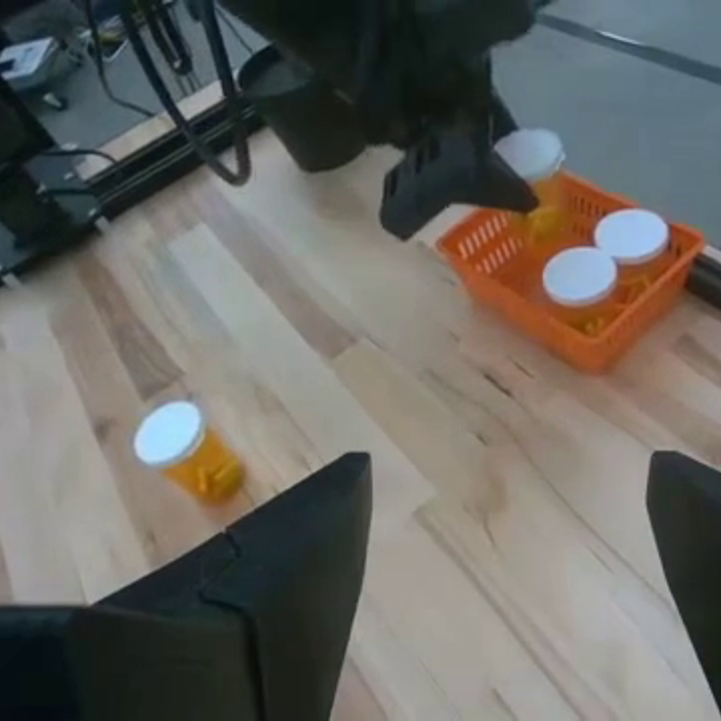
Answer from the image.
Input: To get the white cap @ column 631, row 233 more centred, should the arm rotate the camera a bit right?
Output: yes
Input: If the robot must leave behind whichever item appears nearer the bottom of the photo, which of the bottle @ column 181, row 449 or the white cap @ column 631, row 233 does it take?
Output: the white cap
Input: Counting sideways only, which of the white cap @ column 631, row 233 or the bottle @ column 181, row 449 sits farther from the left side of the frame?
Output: the white cap
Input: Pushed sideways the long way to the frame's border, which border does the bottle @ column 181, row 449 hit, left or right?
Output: right
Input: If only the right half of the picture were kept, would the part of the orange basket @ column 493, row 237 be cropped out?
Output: no
